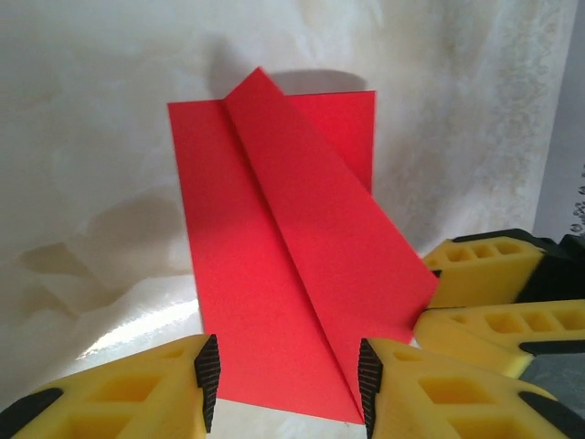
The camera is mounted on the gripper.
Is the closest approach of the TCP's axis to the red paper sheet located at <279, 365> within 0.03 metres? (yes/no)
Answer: no
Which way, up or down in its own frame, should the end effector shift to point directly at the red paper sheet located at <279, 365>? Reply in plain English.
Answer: For pointing at the red paper sheet located at <279, 365>, the required vertical shift in the tool frame is down.
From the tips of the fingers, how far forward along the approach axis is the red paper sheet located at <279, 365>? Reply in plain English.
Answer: The red paper sheet located at <279, 365> lies ahead of the gripper tips, along the gripper axis, by 1.6 inches.
